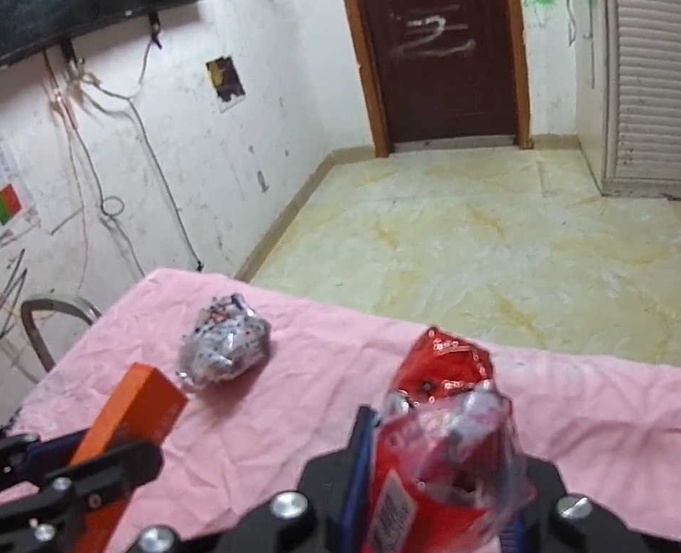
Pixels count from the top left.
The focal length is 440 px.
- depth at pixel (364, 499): 86 millimeters.
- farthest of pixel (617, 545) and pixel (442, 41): Pixel (442, 41).
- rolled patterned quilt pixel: No rolled patterned quilt in this image.
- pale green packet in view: No.
